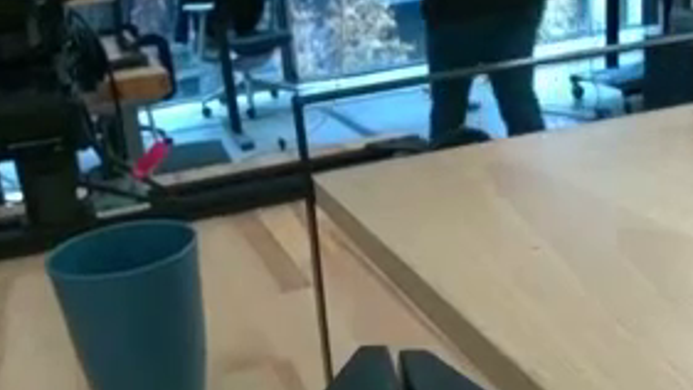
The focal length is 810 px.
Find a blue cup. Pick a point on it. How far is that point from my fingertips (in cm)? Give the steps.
Where the fingertips would meet: at (413, 383), depth ~ 10.9 cm
Blue cup: at (156, 354), depth ~ 40.7 cm
Forward = object depth - fingertip depth = 40.7 - 10.9 = 29.8 cm
Right of the fingertips ~ -10.1 cm
Down from the fingertips ~ 3.6 cm
Total distance = sqrt(forward**2 + right**2 + down**2) = sqrt(29.8**2 + (-10.1)**2 + 3.6**2) = 31.7 cm
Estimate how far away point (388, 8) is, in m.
4.923
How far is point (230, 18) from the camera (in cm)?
479.0
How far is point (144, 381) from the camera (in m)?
0.412
